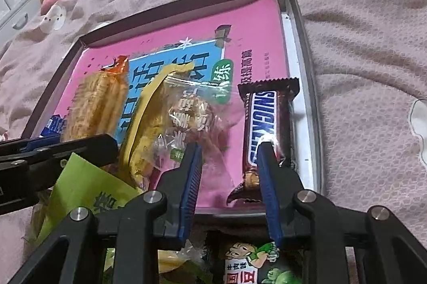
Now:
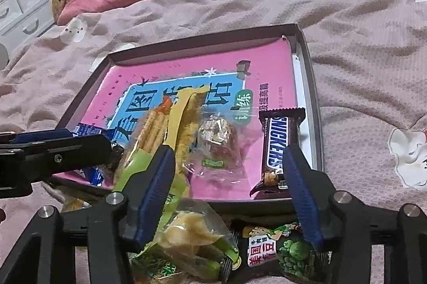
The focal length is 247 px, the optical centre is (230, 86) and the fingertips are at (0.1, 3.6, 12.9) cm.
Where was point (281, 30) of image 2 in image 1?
out of view
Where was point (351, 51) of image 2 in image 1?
[353, 4]
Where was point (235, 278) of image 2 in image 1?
out of view
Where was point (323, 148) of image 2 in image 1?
[322, 131]
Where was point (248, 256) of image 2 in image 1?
out of view
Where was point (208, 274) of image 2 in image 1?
out of view
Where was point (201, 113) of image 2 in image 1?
[175, 94]
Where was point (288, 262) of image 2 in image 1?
out of view
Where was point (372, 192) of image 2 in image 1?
[392, 192]
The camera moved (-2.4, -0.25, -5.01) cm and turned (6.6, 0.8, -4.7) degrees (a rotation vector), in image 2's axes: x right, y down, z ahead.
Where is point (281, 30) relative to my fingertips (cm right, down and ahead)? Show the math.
Same point in image 1: out of view, so can't triangulate
Estimated depth ≈ 30.8 cm
Right of the camera ≈ 6.6 cm
Down from the camera ≈ -7.2 cm
From the fingertips = (right, down, depth) - fingertips = (6.6, -7.2, 30.8) - (0.1, 3.6, 12.9) = (6.5, -10.8, 17.9) cm
Between the fingers? no
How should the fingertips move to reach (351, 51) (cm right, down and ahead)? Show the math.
Same point in image 1: (353, 4)
Lens distortion: too large to triangulate
Estimated depth ≈ 24.8 cm
Right of the camera ≈ 13.4 cm
Down from the camera ≈ -3.8 cm
From the fingertips = (right, down, depth) - fingertips = (13.4, -3.8, 24.8) - (0.1, 3.6, 12.9) = (13.3, -7.4, 11.9) cm
Between the fingers? no
